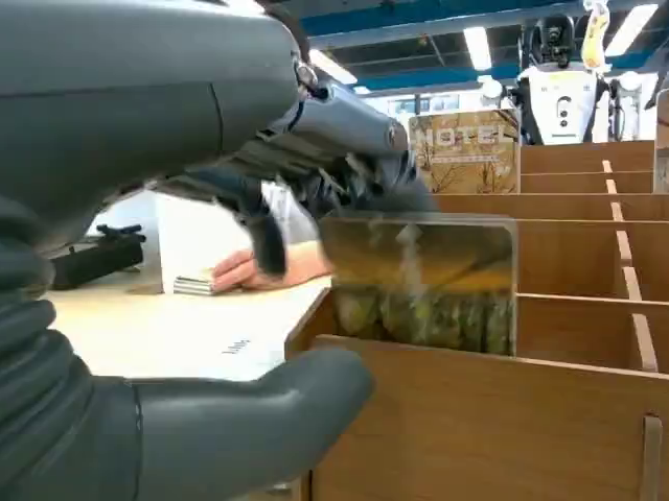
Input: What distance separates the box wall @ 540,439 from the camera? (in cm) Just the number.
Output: 11.0
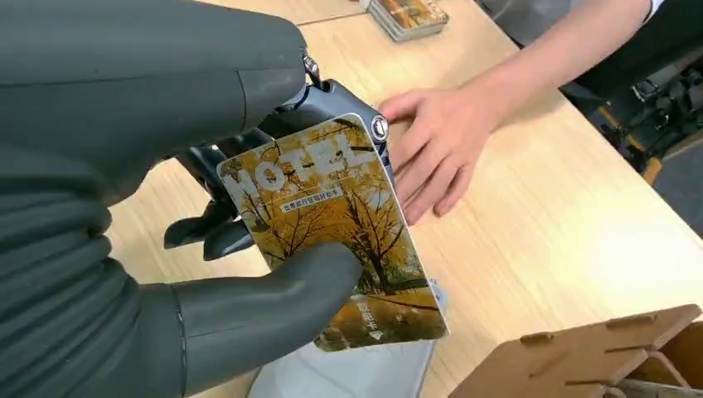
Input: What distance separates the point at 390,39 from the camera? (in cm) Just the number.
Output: 38.2
